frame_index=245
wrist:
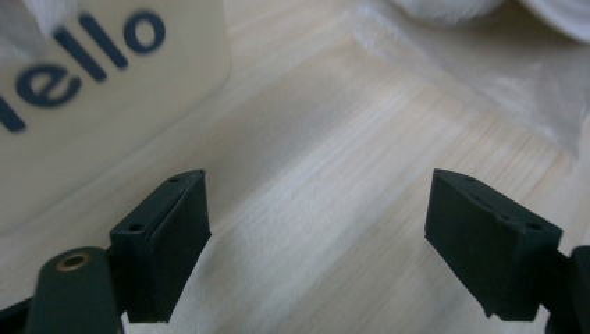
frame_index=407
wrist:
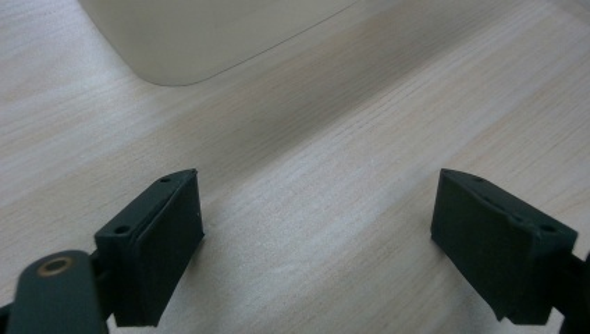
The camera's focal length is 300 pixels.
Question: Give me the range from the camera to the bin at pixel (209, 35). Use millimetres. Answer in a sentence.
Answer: From the lens, the bin at pixel (209, 35) is about 120 mm away.

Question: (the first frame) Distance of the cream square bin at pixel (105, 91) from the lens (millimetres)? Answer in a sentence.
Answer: The camera is separated from the cream square bin at pixel (105, 91) by 102 mm.

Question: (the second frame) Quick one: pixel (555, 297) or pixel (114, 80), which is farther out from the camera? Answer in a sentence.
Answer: Comparing pixel (555, 297) and pixel (114, 80), the more distant object is pixel (114, 80).

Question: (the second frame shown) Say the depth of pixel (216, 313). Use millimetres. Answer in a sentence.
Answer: Pixel (216, 313) is at a depth of 91 mm.

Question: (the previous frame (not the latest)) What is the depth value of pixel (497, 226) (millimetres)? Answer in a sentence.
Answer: The camera is separated from pixel (497, 226) by 66 mm.

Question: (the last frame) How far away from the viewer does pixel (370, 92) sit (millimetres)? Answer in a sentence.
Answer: Pixel (370, 92) is at a depth of 136 mm.

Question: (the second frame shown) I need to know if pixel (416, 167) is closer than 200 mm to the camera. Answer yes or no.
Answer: yes

